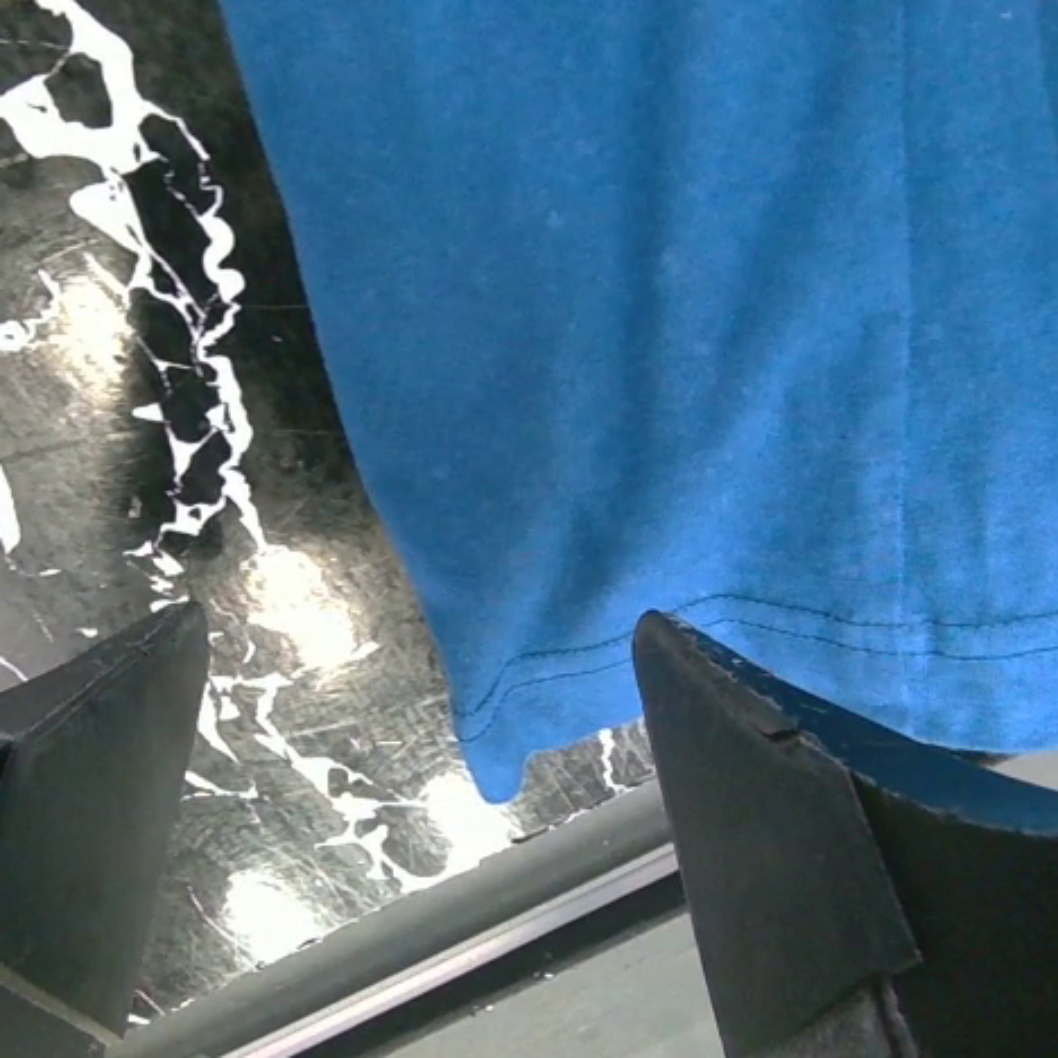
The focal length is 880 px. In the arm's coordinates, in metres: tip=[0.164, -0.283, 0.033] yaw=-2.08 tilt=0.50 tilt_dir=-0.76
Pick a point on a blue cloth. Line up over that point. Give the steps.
Blue cloth: pixel (729, 288)
Spot straight below the gripper: (410, 591)
Offset right in the image ≈ 0.048 m
Offset up in the image ≈ 0.058 m
Image right, in the arm's axes = (cos(yaw), sin(yaw)) = (cos(-2.08), sin(-2.08)) = (-0.487, -0.873)
Image up, in the arm's axes = (-sin(yaw), cos(yaw)) = (0.873, -0.487)
Move = offset right * image right + offset up * image up = 0.048 * (-0.487, -0.873) + 0.058 * (0.873, -0.487) = (0.027, -0.070) m
Target = tip + move = (0.164, -0.283) + (0.027, -0.070) = (0.191, -0.353) m
Length of the move = sqrt(0.027^2 + (-0.070)^2) = 0.075 m
Lined up before moving (within 0.02 m)? 0.075 >= 0.02, so no
